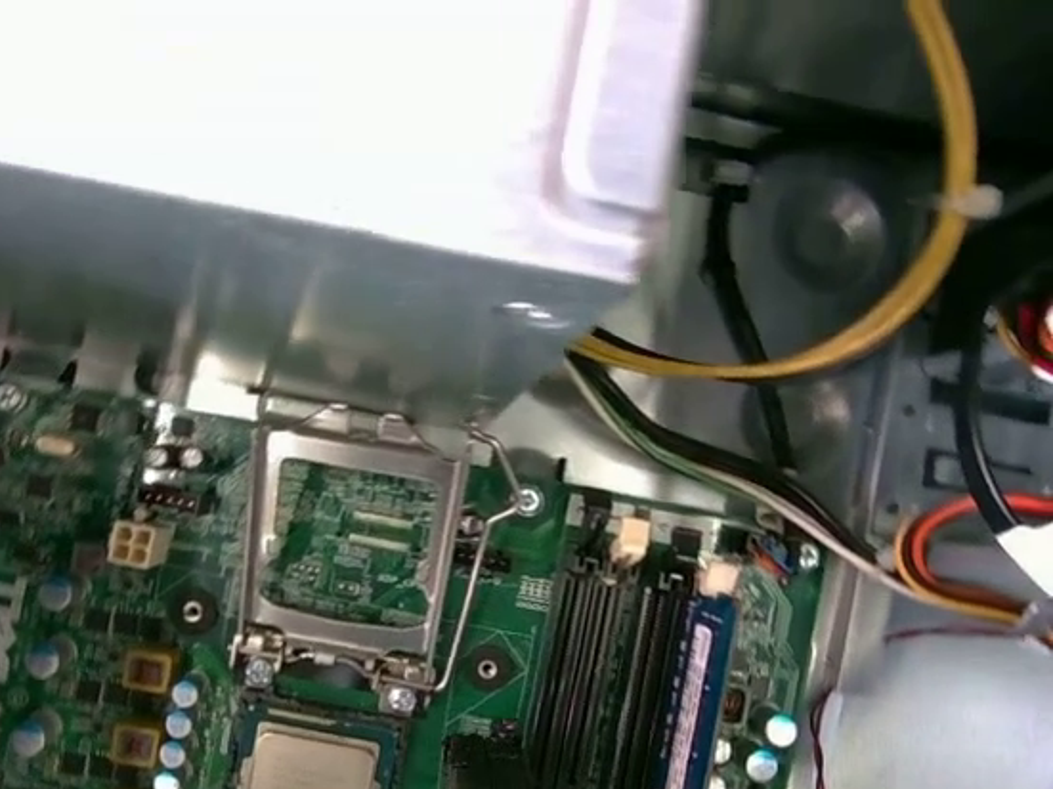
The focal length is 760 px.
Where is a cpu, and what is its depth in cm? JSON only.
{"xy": [308, 784], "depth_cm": 18.3}
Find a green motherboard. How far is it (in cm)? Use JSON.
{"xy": [20, 629], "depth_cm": 18.9}
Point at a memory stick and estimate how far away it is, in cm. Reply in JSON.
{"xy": [690, 698], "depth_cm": 17.2}
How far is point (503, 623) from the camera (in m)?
0.192
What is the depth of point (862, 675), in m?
0.198
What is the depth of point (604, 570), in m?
0.177
